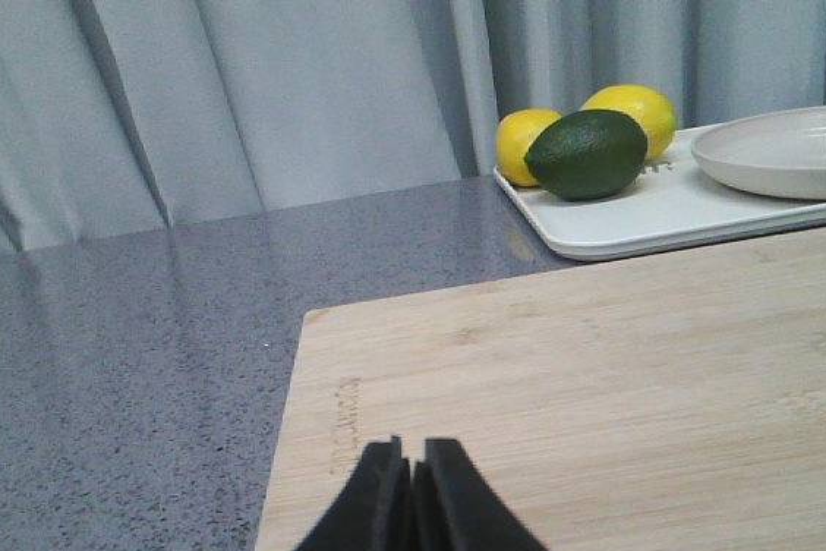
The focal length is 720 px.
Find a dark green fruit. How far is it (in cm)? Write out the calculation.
Location: (588, 157)
Opposite edges: (538, 180), (641, 129)
Apparent size = sqrt((641 - 538)**2 + (180 - 129)**2) = 115 px
Actual size ~ 7.9 cm
Depth = focal length * actual size / apparent size = 720 * 7.9 / 115 = 49.5 cm
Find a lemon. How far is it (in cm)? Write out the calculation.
Location: (642, 103)
Opposite edges: (604, 88), (671, 138)
Apparent size = sqrt((671 - 604)**2 + (138 - 88)**2) = 84 px
Actual size ~ 6.9 cm
Depth = focal length * actual size / apparent size = 720 * 6.9 / 84 = 59.1 cm
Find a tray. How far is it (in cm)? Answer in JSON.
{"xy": [675, 208], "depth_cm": 49.0}
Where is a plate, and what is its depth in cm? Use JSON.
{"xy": [776, 154], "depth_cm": 57.3}
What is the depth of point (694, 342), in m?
0.288
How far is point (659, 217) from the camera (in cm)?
47.6
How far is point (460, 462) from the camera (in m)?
0.111
